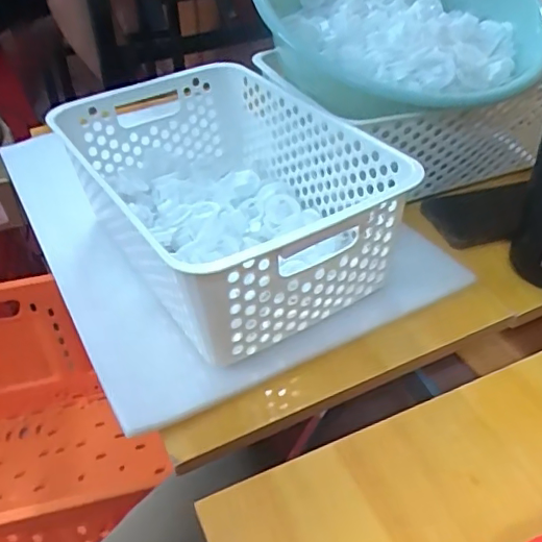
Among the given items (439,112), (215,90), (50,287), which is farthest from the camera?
(50,287)

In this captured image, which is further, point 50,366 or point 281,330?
point 50,366

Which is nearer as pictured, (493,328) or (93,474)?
(493,328)

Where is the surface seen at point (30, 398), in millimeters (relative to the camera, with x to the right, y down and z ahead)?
(-404, 215, 979)

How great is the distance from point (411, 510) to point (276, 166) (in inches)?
14.26

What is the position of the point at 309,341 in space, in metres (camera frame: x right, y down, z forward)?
(0.030, 0.056, 0.465)

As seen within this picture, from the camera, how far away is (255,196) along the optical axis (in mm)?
571

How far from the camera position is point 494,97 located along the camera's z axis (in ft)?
1.786

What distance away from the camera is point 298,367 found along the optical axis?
440 mm

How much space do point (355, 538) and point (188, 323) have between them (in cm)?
18.9

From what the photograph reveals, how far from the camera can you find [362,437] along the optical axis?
1.294 ft

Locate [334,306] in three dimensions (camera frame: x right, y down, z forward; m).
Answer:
(0.050, 0.028, 0.460)

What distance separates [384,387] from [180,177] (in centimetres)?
28.7

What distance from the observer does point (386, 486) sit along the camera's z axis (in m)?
0.361

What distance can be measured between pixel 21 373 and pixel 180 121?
0.558 metres

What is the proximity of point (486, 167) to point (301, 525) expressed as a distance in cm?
43.7

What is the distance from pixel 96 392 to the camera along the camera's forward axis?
3.204 ft

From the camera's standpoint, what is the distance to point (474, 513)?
35.3 centimetres

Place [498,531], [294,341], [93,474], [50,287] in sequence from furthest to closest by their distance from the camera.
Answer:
[93,474]
[50,287]
[294,341]
[498,531]

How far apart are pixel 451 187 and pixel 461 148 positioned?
0.051 m

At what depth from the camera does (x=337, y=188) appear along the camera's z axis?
1.722 ft

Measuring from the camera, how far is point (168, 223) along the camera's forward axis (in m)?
0.536

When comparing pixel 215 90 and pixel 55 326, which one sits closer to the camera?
pixel 215 90
